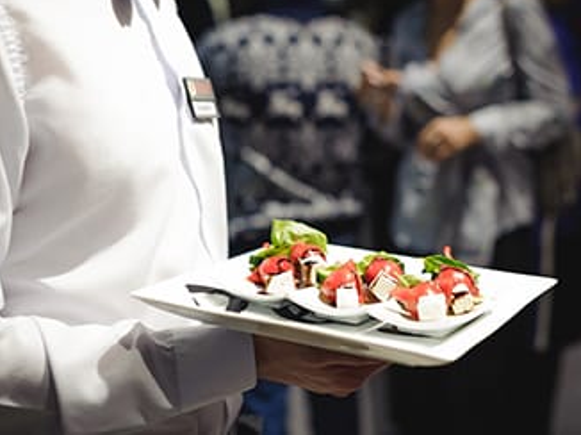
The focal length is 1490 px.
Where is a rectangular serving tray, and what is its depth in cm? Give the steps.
Pixel: (350, 334)
Endpoints: (136, 295), (546, 291)
Apparent span = sqrt((546 - 136)^2 + (295 - 291)^2) = 410 px
Actual span ≈ 35.0 cm
Distance from the camera = focal length * actual span / apparent span = 1490 * 35.0 / 410 = 127.2 cm
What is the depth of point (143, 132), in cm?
134.3
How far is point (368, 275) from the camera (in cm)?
136.4
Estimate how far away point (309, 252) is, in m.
1.389
